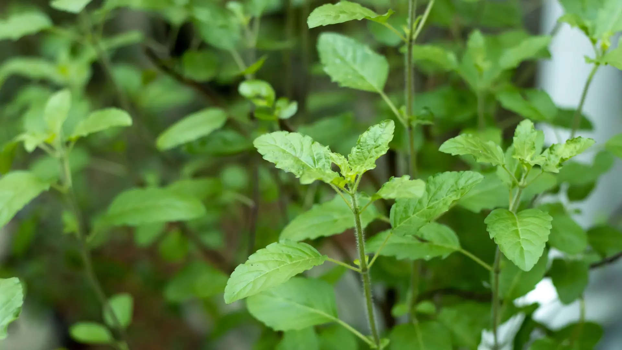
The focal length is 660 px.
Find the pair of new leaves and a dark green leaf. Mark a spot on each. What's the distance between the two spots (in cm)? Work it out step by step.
Pair of new leaves: at (62, 115), depth ≈ 29.8 cm
Dark green leaf: at (352, 63), depth ≈ 29.4 cm
Difference across the image ≈ 13.2 cm
Depth difference = 29.8 - 29.4 = 0.4 cm
Distance = sqrt(difference across the image^2 + depth difference^2) = sqrt(13.2^2 + 0.4^2) = 13.2 cm
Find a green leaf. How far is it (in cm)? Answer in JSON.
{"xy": [151, 208], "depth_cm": 29.9}
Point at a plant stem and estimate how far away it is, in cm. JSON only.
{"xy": [86, 250], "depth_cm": 31.2}
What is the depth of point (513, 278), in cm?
28.3
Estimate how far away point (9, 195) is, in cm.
28.0
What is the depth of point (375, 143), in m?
0.230
